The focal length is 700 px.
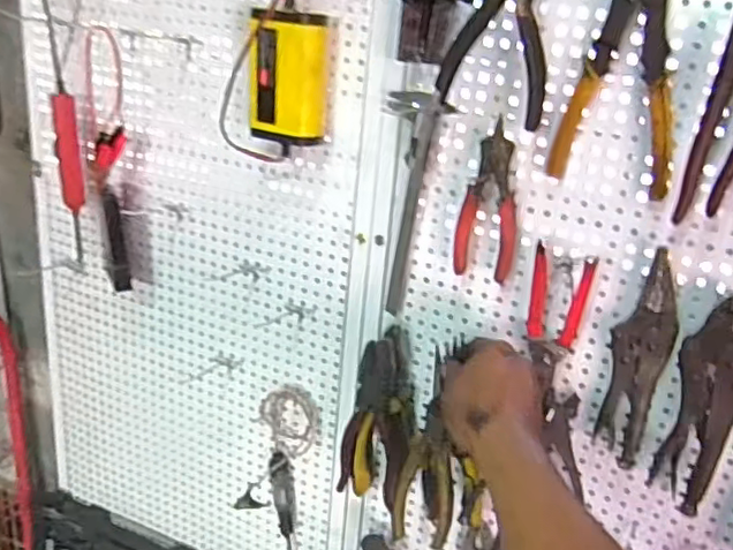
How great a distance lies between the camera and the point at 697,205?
0.573 metres

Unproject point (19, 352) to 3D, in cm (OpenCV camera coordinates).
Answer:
(-54.2, 12.1, 113.5)

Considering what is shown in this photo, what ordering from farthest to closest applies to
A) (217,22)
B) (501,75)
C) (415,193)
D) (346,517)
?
1. (346,517)
2. (217,22)
3. (415,193)
4. (501,75)

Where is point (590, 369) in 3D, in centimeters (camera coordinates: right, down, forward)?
(21.7, 9.1, 66.2)

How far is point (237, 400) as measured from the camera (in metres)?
0.908

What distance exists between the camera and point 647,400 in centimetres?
62.0

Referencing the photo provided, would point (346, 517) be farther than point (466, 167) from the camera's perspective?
Yes

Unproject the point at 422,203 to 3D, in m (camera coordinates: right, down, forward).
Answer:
(0.058, -0.073, 0.715)

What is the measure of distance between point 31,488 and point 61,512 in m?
0.093

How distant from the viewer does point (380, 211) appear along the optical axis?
28.93 inches

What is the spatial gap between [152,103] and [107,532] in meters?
0.679

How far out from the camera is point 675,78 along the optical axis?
557 mm

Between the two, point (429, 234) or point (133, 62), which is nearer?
point (429, 234)

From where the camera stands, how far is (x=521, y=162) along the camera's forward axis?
25.22 inches

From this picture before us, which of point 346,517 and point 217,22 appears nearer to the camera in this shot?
point 217,22

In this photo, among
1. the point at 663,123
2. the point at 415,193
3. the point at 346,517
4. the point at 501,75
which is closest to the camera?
the point at 663,123

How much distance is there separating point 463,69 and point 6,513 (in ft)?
3.514

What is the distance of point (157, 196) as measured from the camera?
34.10 inches

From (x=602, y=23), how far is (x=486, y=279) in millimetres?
259

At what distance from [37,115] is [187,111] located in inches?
9.91

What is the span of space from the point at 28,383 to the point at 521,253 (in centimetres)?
86.4

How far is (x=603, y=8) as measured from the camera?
0.568 m

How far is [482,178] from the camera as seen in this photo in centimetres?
63.1
